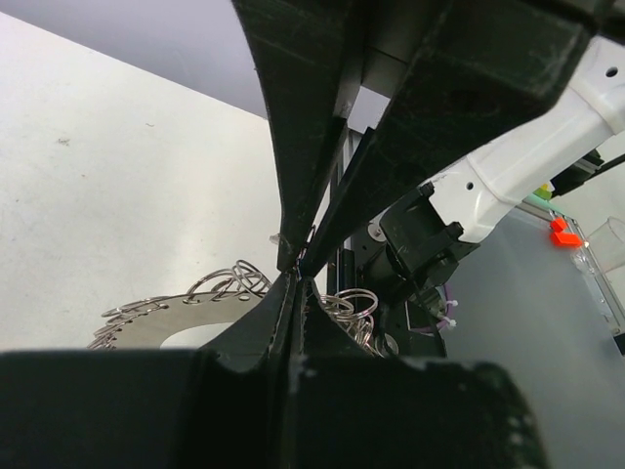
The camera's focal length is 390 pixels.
Find the real distance, not the image one, between the spot at pixel column 254, row 327 and the spot at pixel column 184, row 159. Give it in centimeters. Round it.

42 cm.

How far away from the viewer does the spot at pixel column 70, row 322 sit, in centimeters? Round it.

31 cm.

Looking at this photo, what's the depth of the spot at pixel column 184, row 159, in centimeters? Round it.

46 cm.

please estimate depth for the spot at pixel column 72, row 43
Give it in centimeters. Round it.

50 cm.

Identify the one closer to the camera: the spot at pixel column 295, row 94 or the spot at pixel column 513, row 278.

The spot at pixel column 295, row 94.

